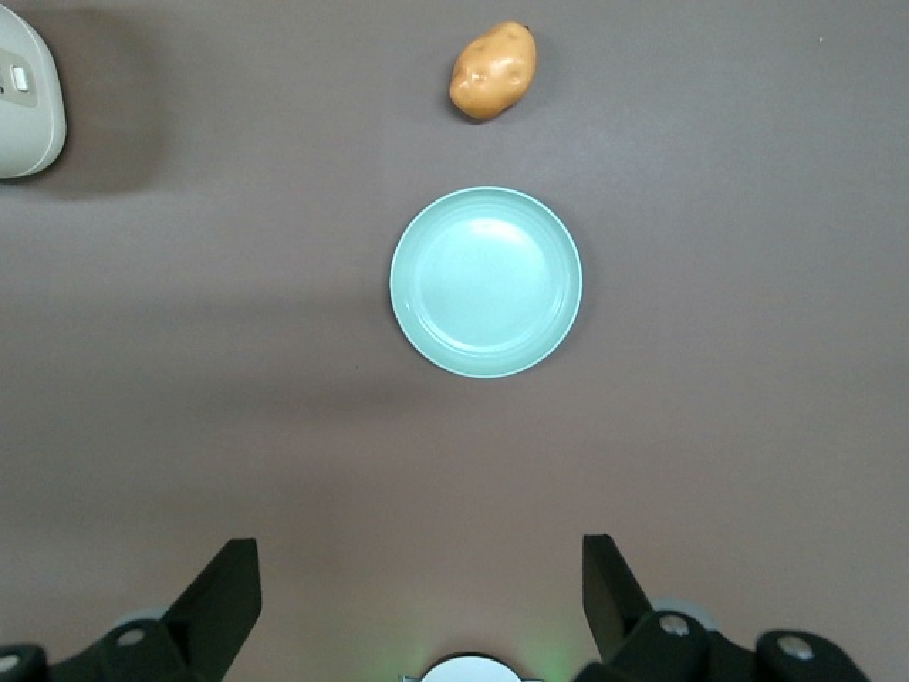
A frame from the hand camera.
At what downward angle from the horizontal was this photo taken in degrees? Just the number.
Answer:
77
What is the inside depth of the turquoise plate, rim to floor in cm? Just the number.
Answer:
1
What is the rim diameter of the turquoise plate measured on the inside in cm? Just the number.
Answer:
18
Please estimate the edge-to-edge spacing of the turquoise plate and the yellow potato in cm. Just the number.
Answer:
6
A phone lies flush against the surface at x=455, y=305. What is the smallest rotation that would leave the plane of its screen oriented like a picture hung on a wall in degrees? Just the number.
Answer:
89
